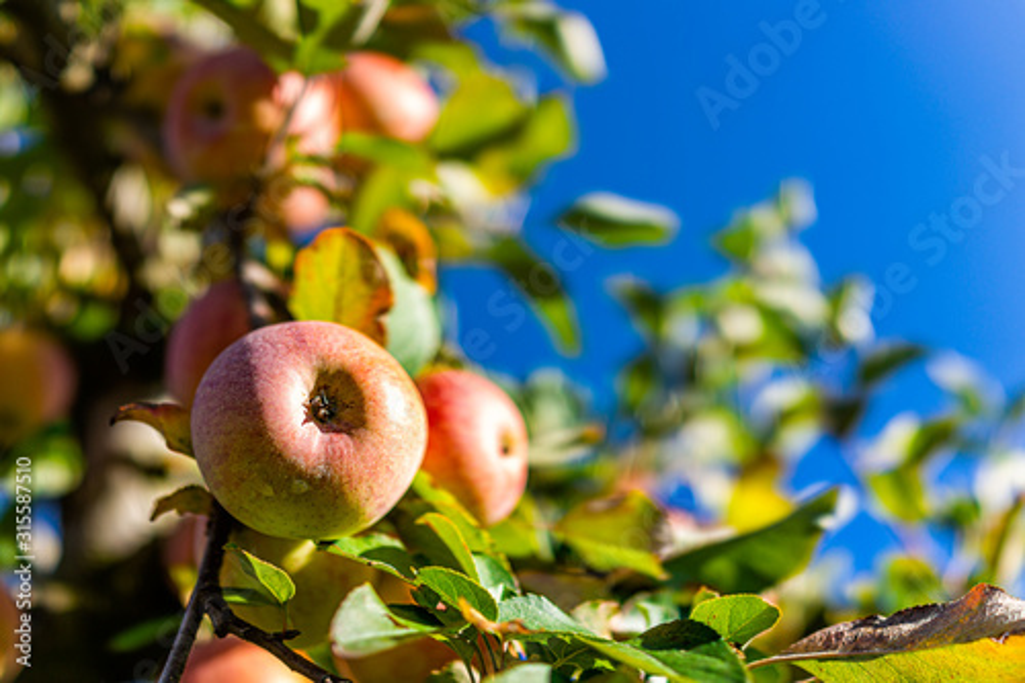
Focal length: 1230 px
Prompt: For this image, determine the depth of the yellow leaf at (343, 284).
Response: 0.453 m

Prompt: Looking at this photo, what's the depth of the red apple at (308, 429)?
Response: 0.389 m

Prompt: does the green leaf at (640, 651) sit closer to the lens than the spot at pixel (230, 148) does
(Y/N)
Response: Y

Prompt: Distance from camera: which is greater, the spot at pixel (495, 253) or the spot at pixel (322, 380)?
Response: The spot at pixel (495, 253)

